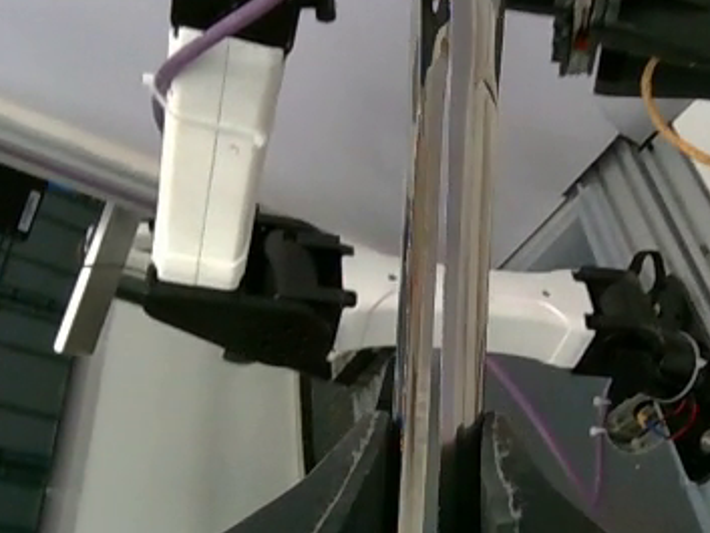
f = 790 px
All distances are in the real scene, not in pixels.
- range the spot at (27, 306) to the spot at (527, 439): 2255 mm
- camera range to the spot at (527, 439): 830 mm
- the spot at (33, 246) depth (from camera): 2876 mm
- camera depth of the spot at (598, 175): 888 mm
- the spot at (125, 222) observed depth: 1024 mm
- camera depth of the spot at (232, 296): 524 mm
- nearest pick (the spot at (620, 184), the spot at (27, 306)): the spot at (620, 184)
